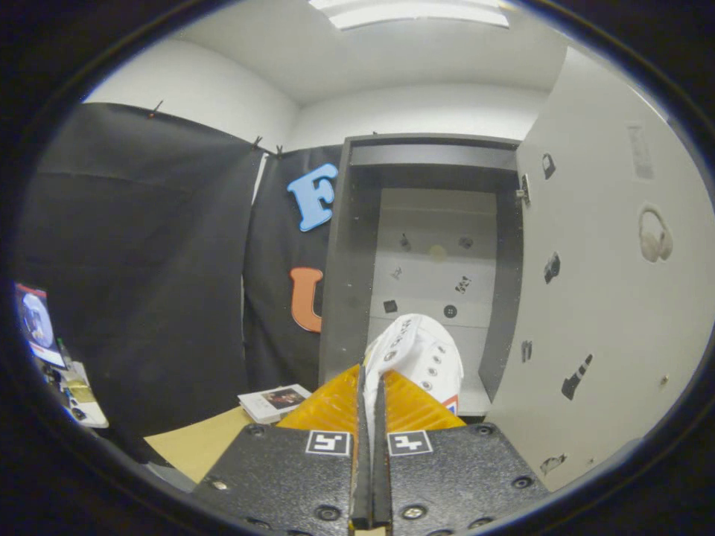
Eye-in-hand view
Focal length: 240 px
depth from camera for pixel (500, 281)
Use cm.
52.1

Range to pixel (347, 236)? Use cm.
49.6

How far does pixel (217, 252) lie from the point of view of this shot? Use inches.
36.4

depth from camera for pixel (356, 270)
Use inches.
21.8

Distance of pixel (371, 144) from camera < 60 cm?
Yes.

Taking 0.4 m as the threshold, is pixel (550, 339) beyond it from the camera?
No.

